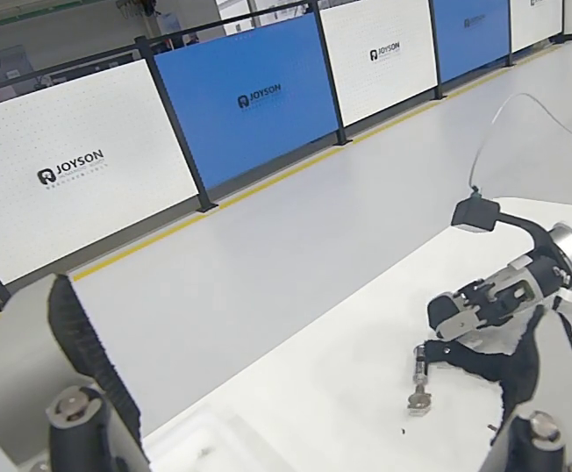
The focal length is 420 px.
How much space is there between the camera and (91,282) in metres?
2.623

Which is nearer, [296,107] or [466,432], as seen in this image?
[466,432]

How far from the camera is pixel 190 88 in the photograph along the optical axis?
9.986 feet

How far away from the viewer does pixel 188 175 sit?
312.2 centimetres

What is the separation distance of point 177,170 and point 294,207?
89.1 centimetres

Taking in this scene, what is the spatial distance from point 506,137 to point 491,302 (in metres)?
3.177

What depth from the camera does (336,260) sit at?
2.068m

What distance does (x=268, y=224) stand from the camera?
2710 millimetres

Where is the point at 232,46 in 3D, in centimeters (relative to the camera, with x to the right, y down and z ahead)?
(-37.9, -133.5, 316.1)

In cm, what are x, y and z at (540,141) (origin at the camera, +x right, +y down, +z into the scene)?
(178.1, -66.8, 288.2)

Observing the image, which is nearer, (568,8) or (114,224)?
(114,224)

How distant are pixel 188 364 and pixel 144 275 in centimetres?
102.1

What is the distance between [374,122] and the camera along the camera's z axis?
4153 millimetres

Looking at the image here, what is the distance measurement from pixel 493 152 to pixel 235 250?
1933mm

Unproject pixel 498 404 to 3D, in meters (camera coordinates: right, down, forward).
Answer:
(0.228, 0.179, 0.414)

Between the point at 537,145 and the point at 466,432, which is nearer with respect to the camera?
the point at 466,432

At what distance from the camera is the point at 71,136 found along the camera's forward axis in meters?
2.672

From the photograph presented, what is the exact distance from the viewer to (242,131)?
10.908 ft

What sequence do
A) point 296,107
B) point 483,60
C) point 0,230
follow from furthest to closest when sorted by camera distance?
1. point 483,60
2. point 296,107
3. point 0,230

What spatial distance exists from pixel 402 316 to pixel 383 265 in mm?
1331

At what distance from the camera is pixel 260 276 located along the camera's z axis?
211.8 cm

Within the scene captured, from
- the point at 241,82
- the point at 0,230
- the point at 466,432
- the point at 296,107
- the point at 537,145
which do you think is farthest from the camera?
the point at 296,107

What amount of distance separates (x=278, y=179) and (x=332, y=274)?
1704 mm
